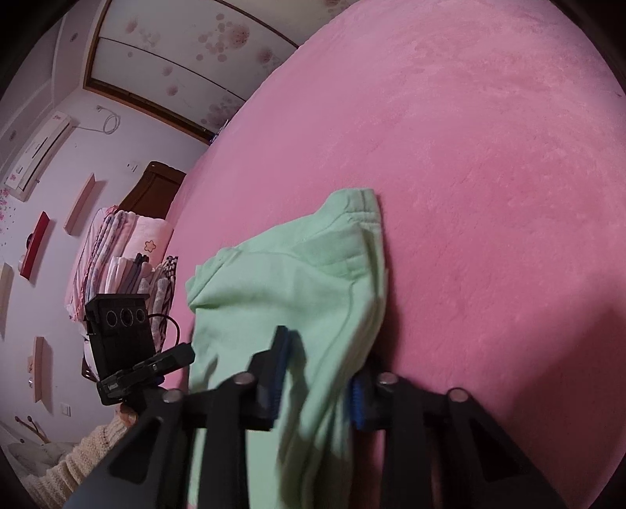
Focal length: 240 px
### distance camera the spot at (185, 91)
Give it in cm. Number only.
148

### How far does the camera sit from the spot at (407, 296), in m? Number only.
0.08

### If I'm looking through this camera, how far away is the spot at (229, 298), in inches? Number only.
7

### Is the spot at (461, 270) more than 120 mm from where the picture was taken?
No.

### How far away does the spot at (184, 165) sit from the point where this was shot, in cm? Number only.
186

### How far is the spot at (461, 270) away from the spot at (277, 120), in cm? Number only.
36

